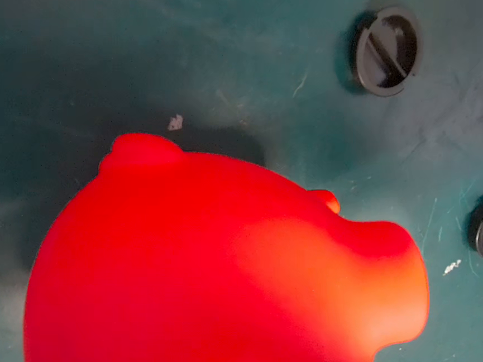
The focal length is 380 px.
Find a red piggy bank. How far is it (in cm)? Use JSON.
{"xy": [218, 306], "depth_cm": 8.2}
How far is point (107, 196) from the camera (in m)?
0.10
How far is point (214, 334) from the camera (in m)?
0.08
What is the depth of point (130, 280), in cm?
8.5
